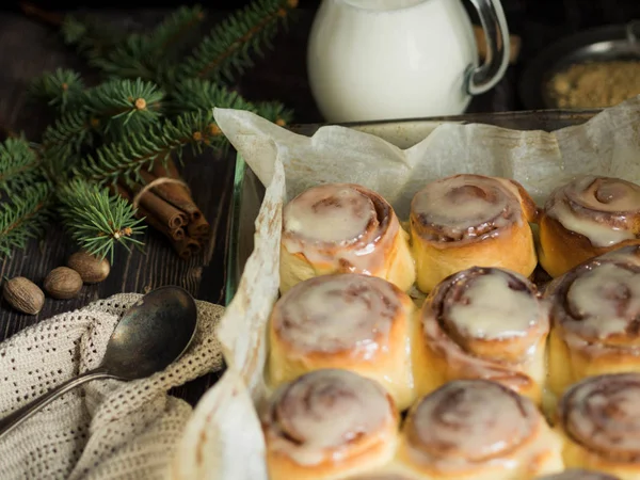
[request] Length of the glazed cinnamon roll seen at (345, 331)? Answer in millimetres. Roughly is fine. Return JSON.
[reply] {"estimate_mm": 67}
[request] Which one is more distant from the lens: the cinnamon stick seen at (160, 225) or the glazed cinnamon roll seen at (345, 331)? Return JSON.
[reply] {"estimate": "cinnamon stick"}
[request] I want to know how far the spoon bowl seen at (152, 334) is from the camera. Answer in millimetres. Roughly is fine. Return JSON.
[reply] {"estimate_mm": 699}
[request] Quick check: width of the spoon bowl seen at (152, 334)? Answer in millimetres. Roughly is fine. Return JSON.
[reply] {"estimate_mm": 37}
